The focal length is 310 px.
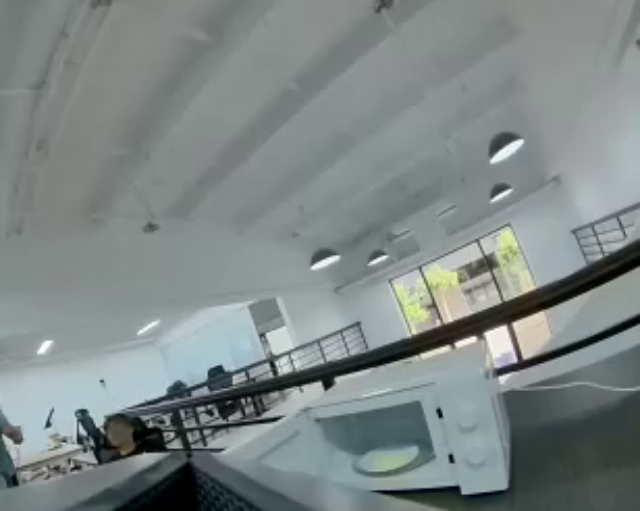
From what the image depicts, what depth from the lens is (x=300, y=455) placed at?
0.729 m

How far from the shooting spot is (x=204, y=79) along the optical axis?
283.6 centimetres

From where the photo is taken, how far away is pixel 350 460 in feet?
2.716

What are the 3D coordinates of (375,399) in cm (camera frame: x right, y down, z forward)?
(14.6, 33.3, 73.1)

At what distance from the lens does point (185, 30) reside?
240.2cm

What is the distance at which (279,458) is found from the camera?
2.213ft

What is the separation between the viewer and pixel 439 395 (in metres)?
0.645

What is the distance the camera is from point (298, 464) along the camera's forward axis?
0.712 m

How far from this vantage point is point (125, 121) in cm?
287.0

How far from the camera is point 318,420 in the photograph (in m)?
0.818
